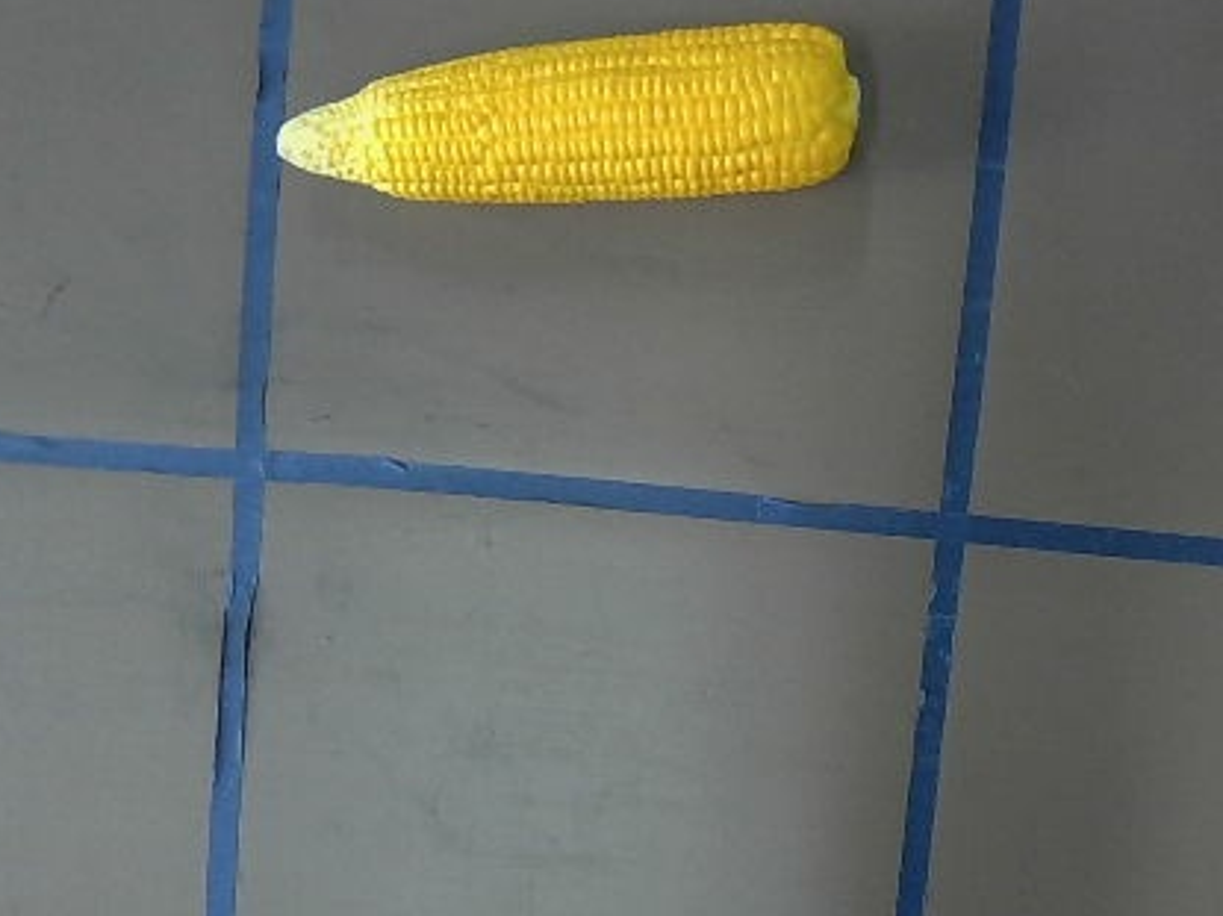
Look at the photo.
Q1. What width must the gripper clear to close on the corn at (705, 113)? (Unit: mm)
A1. 47

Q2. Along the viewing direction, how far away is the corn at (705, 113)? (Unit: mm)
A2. 407

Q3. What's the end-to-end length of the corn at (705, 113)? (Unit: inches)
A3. 7.2

